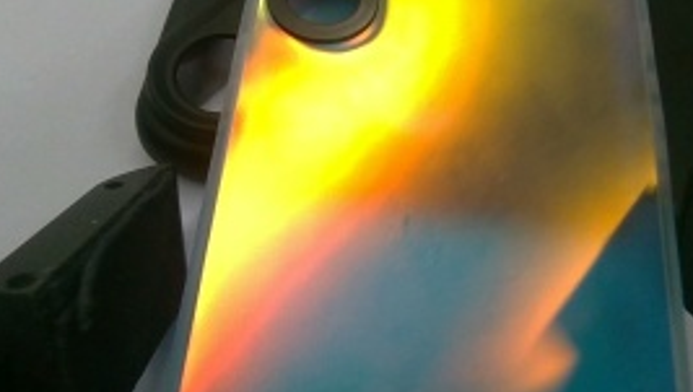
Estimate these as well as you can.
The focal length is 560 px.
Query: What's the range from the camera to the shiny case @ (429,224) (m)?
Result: Roughly 0.084 metres
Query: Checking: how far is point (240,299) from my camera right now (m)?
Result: Roughly 0.073 metres
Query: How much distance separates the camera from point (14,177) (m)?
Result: Roughly 0.107 metres
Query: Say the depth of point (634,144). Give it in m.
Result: Roughly 0.089 metres
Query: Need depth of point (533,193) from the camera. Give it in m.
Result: Roughly 0.087 metres
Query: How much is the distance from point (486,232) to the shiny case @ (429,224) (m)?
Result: Roughly 0.009 metres
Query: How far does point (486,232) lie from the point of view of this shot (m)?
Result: Roughly 0.084 metres
